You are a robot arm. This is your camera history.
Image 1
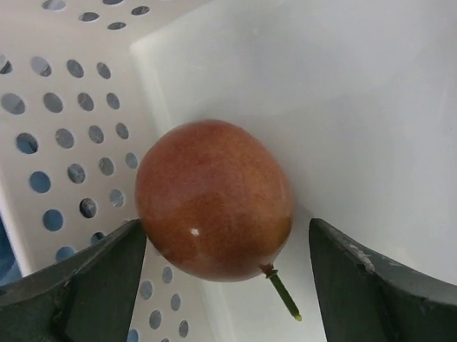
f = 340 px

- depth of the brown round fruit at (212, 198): 11.8cm
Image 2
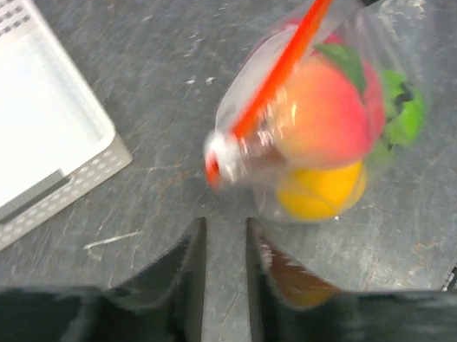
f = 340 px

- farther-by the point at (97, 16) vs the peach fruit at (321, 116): 28.9cm
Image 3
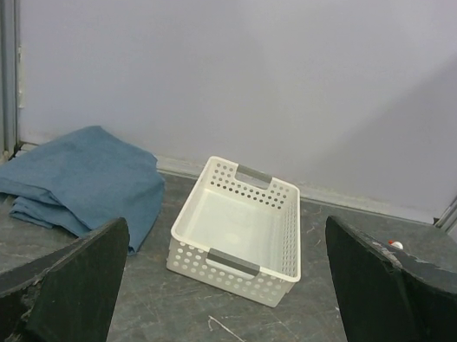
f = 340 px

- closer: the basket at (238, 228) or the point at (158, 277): the point at (158, 277)
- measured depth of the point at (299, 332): 52.2cm
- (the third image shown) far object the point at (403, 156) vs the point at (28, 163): the point at (403, 156)
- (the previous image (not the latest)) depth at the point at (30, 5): 39.7cm
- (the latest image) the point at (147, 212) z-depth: 62.6cm
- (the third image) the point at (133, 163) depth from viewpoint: 69.1cm
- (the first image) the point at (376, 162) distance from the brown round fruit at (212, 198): 6.5cm
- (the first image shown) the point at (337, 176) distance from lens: 13.7cm
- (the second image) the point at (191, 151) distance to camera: 40.9cm
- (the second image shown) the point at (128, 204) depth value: 39.4cm
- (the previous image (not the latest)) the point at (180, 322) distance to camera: 7.7cm
